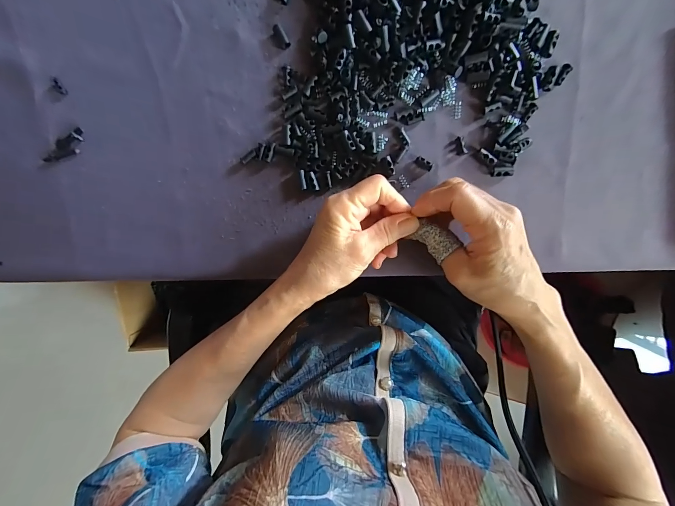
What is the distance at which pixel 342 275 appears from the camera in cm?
23.2

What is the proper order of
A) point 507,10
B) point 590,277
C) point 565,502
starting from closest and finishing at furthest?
point 507,10 < point 565,502 < point 590,277

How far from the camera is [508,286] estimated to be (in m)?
0.215

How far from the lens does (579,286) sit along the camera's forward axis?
0.569 meters

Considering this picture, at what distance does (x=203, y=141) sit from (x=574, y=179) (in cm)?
34.4

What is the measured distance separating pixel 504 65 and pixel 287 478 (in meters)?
0.352

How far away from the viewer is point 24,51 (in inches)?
11.25

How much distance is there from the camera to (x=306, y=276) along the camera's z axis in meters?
0.234

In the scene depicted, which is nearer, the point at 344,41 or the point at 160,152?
the point at 344,41

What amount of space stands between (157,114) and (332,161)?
0.172 m

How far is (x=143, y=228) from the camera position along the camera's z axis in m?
0.306

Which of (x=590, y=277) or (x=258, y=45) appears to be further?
(x=590, y=277)

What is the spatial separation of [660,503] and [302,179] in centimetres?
40.8

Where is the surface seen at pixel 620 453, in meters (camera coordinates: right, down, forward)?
(0.228, 0.162, 0.244)

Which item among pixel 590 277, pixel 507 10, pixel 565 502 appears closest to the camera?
pixel 507 10

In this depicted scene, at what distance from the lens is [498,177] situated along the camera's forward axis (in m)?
0.275

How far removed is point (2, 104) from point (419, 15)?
0.404 m

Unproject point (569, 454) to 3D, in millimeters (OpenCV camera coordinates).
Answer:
(210, 183, 274)

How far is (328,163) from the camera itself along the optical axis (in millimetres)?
278

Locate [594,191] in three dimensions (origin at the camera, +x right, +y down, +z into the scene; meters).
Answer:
(0.233, -0.056, 0.274)

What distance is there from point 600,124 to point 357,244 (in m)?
0.242

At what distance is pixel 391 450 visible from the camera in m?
0.228
